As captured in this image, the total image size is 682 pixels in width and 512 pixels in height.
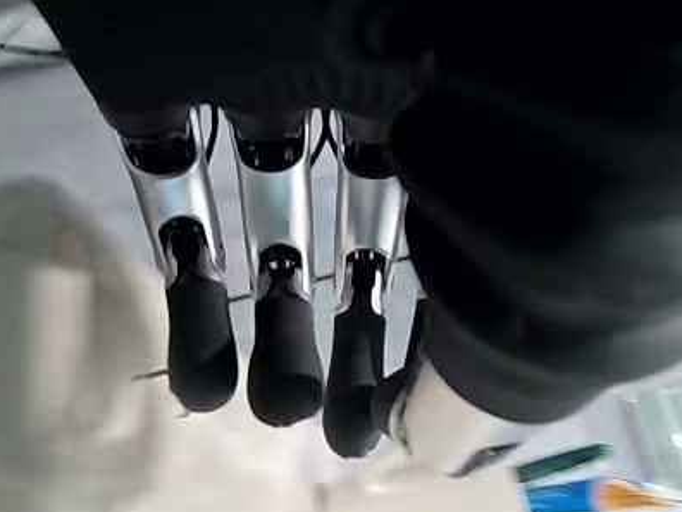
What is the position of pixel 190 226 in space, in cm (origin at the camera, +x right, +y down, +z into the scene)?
(-3.9, -0.7, 14.0)

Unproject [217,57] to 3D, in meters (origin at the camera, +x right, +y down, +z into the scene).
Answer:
(-0.016, -0.025, 0.074)

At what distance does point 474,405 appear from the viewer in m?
0.085

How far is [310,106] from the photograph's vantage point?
3.17 inches

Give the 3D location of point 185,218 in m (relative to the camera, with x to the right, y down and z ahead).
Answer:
(-0.039, -0.009, 0.138)

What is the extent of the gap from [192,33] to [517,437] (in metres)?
0.079

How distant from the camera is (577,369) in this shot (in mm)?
68

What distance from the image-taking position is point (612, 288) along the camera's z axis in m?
0.057

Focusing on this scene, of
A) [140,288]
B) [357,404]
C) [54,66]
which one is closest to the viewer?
[357,404]

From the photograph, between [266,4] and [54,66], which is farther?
[54,66]

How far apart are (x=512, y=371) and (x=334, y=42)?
47 millimetres

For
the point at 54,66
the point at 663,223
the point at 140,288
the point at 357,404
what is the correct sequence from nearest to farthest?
the point at 663,223, the point at 357,404, the point at 140,288, the point at 54,66

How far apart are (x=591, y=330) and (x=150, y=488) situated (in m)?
0.138

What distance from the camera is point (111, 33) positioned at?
7.4 centimetres

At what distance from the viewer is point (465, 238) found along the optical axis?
6.6 centimetres

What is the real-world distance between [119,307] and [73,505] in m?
0.060

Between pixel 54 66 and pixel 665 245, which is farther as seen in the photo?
pixel 54 66

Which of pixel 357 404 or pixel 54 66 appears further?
pixel 54 66

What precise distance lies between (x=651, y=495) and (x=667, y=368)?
0.960ft

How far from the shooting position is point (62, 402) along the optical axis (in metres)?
0.134

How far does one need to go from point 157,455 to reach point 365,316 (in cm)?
8.0

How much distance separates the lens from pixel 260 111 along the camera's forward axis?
0.084 meters

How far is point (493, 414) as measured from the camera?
0.276 ft
